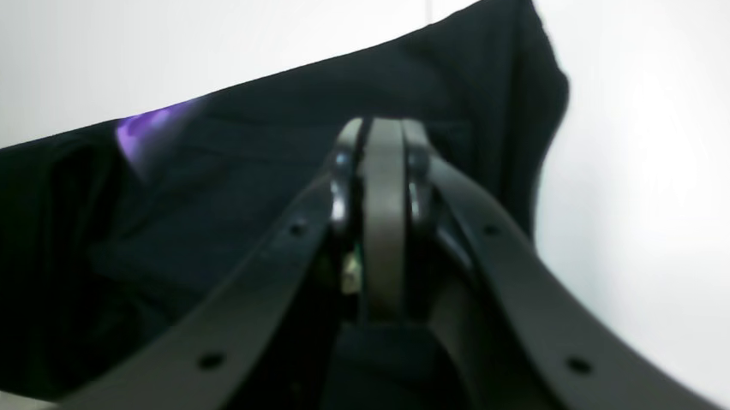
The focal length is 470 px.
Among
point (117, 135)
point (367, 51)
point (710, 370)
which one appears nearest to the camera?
point (710, 370)

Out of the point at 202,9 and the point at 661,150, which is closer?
the point at 661,150

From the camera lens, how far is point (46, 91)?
36.9cm

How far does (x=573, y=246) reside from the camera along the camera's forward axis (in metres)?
0.17

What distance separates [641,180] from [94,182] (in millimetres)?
311

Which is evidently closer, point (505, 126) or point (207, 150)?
point (505, 126)

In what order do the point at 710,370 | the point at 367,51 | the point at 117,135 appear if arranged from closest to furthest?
1. the point at 710,370
2. the point at 367,51
3. the point at 117,135

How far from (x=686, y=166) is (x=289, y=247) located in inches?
5.93

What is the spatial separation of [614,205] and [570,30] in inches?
2.88

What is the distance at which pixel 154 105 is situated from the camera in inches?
11.98

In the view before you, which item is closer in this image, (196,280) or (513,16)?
(513,16)

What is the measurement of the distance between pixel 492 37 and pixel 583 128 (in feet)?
0.18

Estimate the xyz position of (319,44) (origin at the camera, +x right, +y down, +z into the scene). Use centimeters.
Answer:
(-2.3, -8.4, 24.5)

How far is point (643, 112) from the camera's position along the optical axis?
168mm

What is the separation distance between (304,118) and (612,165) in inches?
5.72

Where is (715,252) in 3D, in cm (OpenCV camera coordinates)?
(11.9, 1.6, 15.3)

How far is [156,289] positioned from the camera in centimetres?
27.8

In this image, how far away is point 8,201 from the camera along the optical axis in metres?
0.34

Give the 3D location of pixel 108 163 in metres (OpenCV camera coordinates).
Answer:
(-0.163, -0.026, 0.309)

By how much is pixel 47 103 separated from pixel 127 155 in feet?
0.38

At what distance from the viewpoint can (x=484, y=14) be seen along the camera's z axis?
0.646ft

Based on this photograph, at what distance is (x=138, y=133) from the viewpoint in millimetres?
303

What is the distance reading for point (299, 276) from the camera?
2.97 inches
